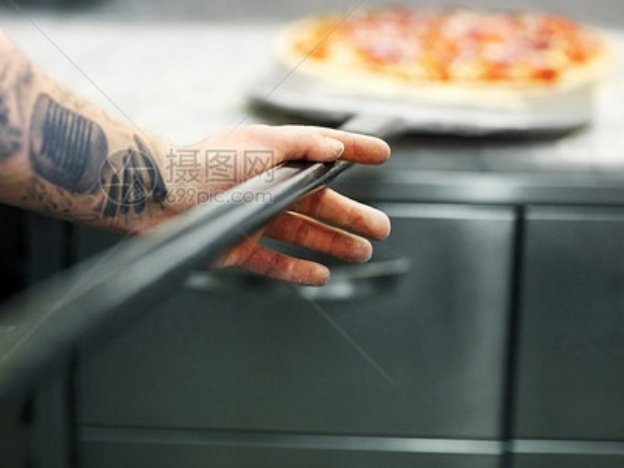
The z-distance from the camera to the pizza is 1.85 m.
Pixel x=215, y=325 appears at a camera distance of 1.55 m.
Comparing how far the cabinet drawer handle seen at x=330, y=291 and the metal pizza peel are from the camera, the farther is the metal pizza peel.
Pixel x=8, y=83 sits 1.15 m from the camera.
The z-distance from the camera to pixel x=450, y=232 is 1.62 m.
